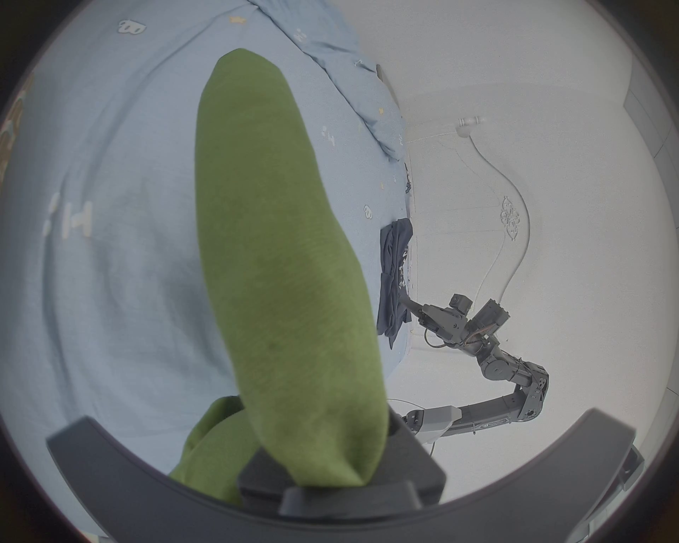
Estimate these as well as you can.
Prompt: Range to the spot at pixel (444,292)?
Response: 85.0 centimetres

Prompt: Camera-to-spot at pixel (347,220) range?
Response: 40.2 centimetres

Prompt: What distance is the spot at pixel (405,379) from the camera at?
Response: 87.8 centimetres

